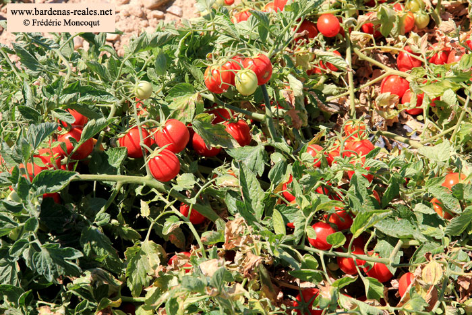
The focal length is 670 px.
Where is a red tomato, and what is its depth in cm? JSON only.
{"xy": [70, 146], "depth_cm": 103.3}
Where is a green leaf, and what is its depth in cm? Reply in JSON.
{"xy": [251, 191], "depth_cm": 99.6}
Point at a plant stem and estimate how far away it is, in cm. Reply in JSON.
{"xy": [152, 185], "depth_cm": 102.4}
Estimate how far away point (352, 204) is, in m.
1.006
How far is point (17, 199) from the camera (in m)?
0.915
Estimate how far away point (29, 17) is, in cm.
121.0
